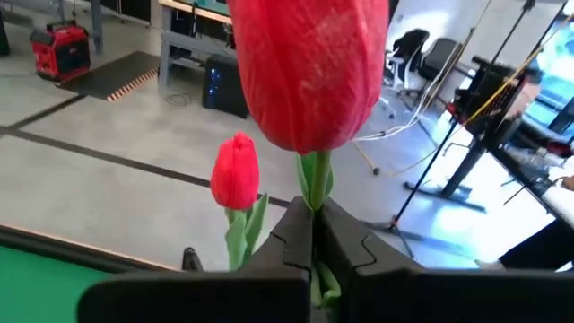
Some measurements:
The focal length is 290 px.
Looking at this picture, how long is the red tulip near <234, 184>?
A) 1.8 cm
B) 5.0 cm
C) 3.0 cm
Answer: B)
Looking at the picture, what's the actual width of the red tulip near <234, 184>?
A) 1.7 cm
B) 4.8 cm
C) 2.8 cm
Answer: C)
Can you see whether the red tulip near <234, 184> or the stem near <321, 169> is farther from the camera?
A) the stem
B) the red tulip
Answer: B)
